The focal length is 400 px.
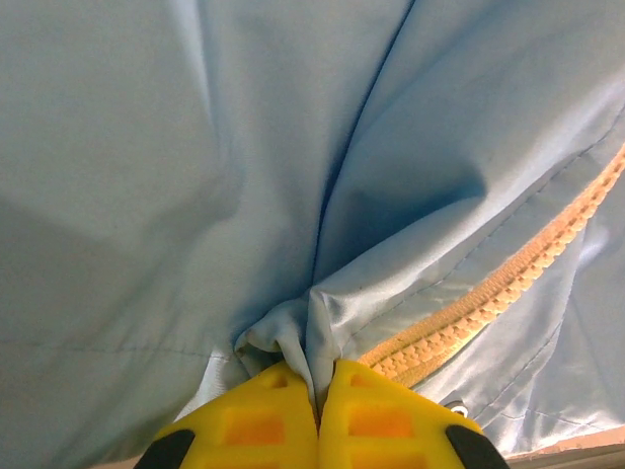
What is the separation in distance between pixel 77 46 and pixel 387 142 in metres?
0.073

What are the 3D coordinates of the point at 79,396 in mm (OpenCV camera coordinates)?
(-49, 34, 83)

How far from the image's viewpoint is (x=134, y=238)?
3.19 inches

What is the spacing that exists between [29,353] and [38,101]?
0.153ft

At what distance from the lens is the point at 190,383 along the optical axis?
94 millimetres

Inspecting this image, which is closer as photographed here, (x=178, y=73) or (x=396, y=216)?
(x=178, y=73)

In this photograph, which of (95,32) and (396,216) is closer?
(95,32)

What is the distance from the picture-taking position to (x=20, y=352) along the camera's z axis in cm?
7.5

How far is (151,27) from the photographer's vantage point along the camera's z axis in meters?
0.075

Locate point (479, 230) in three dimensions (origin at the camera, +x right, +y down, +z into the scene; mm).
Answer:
(55, -1, 131)

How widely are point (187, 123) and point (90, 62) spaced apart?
0.77 inches

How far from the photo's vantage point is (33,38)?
6.6 cm

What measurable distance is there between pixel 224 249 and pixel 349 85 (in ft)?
0.173

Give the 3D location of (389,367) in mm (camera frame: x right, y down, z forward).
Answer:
(23, 40, 118)

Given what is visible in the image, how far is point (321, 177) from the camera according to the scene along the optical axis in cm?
10.3

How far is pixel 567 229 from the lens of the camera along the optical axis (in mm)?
154

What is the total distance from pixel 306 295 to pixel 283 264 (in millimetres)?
10

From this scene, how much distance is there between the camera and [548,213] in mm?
147

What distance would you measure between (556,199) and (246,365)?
12.9 cm

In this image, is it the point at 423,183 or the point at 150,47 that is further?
the point at 423,183

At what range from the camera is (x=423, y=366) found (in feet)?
0.424
